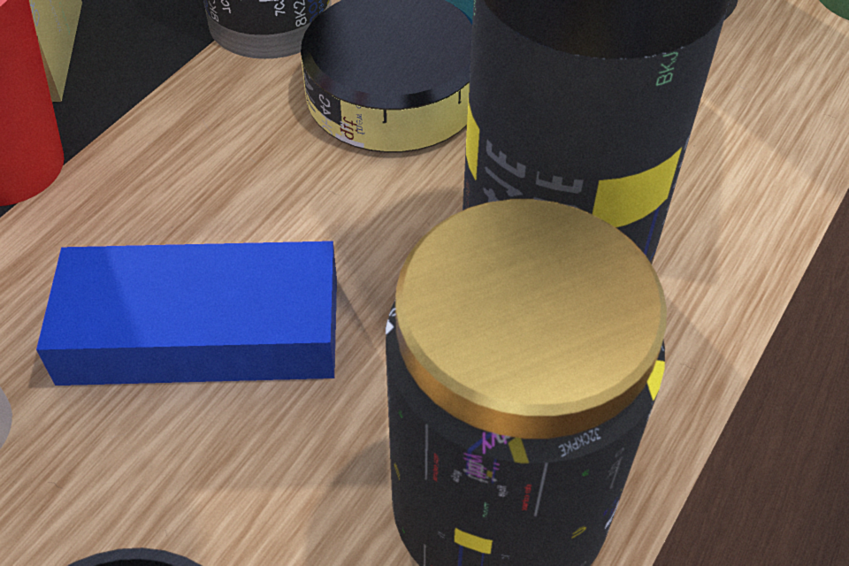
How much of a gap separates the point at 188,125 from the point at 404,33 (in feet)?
0.365

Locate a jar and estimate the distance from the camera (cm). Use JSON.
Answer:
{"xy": [519, 384], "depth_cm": 24.4}

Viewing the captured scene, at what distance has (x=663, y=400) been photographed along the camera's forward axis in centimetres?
38.6

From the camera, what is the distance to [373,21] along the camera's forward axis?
1.545ft

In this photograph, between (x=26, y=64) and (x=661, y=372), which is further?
(x=26, y=64)

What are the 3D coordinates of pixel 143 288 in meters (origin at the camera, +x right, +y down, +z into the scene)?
(-0.108, 0.002, 0.386)

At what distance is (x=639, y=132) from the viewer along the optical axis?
11.92 inches

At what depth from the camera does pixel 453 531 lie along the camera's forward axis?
11.72 inches

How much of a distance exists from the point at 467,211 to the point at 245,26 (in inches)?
10.19

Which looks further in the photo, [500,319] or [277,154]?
[277,154]

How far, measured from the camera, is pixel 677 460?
14.56 inches

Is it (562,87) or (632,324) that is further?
(562,87)

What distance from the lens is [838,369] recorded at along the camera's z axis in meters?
1.424

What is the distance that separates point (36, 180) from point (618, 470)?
0.968ft

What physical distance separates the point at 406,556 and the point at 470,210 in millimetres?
134

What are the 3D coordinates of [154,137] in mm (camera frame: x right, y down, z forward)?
(-127, -68, 472)

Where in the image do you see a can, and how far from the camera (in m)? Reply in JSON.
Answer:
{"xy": [388, 72], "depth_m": 0.449}

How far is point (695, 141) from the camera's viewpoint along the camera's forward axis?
0.473 m

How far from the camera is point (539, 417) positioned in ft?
0.794
